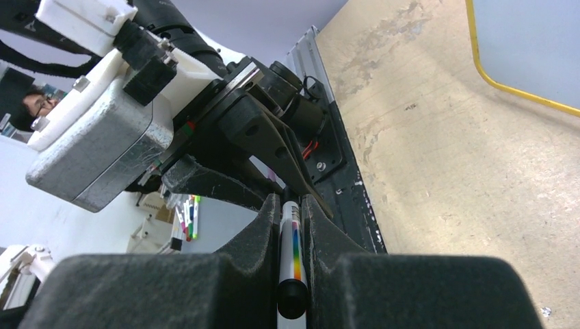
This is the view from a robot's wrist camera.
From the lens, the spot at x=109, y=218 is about 258.6 cm away.
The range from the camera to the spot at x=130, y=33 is 8.8 cm.
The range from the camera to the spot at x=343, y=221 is 36.2 cm.
